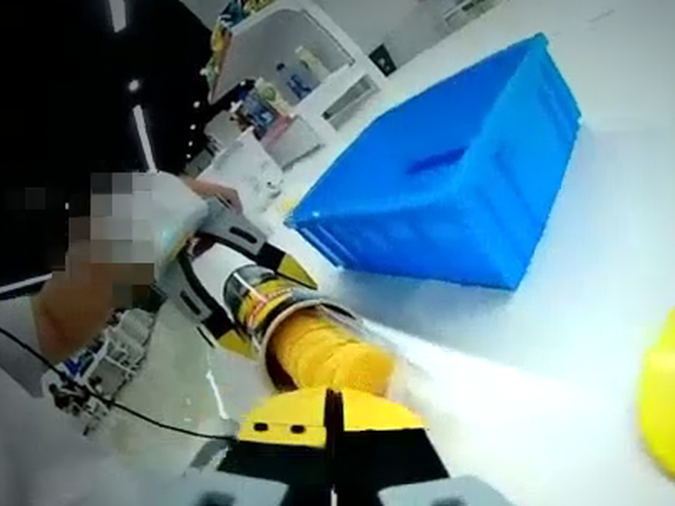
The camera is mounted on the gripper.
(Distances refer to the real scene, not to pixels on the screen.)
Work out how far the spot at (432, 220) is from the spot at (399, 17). 283.1 centimetres
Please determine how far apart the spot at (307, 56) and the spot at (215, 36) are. 42.2 centimetres
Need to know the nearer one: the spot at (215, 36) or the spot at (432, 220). the spot at (432, 220)
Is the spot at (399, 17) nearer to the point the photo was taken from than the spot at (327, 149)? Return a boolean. false
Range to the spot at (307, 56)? 119.3 centimetres
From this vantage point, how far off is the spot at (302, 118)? 111.1 centimetres
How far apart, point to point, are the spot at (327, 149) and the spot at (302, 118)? 20.1 centimetres
